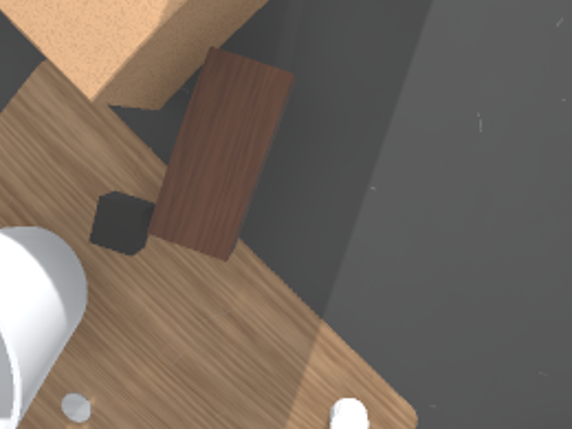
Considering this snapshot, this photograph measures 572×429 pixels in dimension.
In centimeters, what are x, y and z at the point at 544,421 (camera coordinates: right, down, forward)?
(14.8, 11.6, 27.9)

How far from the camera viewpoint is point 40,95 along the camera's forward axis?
0.855 feet

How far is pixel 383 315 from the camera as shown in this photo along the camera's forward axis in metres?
0.27

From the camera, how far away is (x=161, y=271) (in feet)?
0.89

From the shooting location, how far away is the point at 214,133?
0.753 feet

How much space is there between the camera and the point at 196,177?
23.3 centimetres

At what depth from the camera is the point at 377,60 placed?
25.5 centimetres

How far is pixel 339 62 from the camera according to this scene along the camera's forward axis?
256 millimetres

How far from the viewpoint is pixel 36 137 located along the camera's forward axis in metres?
0.26

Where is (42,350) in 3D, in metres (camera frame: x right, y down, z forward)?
(-0.095, 0.050, 0.199)
